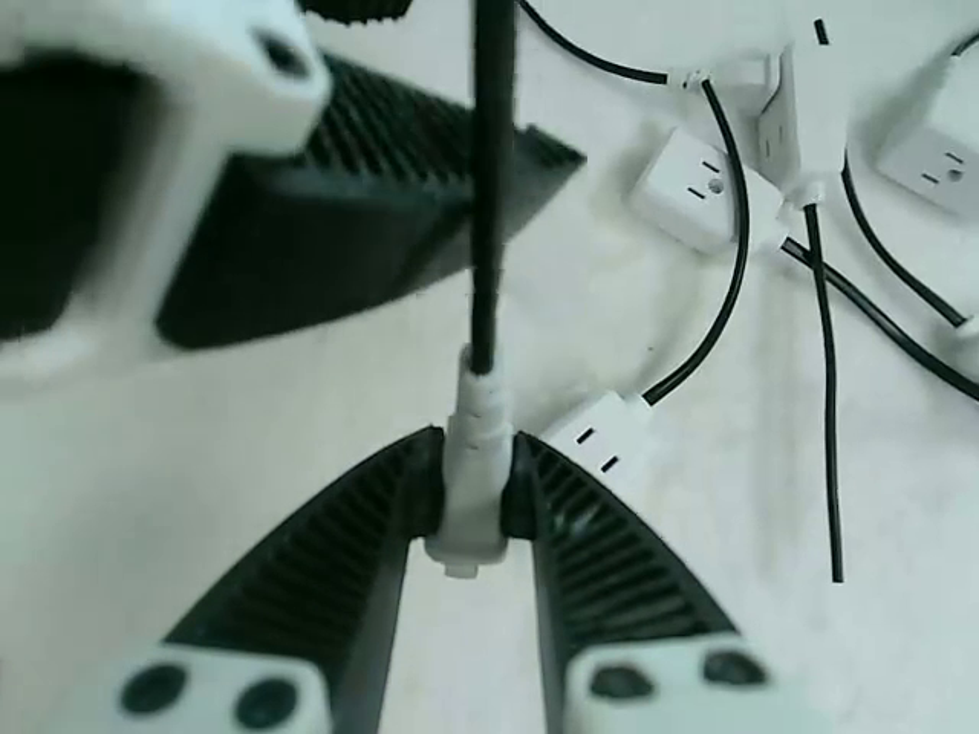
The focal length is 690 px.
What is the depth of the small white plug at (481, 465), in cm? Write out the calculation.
Physical size: about 1.2 cm
Edge pixels: (442, 458), (510, 471)
Size in pixels = sqrt((510 - 442)^2 + (471 - 458)^2) = 69 px
Distance from the camera = focal length * physical size / size in pixels = 690 * 1.2 / 69 = 12.0 cm
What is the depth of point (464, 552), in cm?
12.7
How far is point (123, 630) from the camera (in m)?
0.22
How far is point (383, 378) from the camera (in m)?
0.24
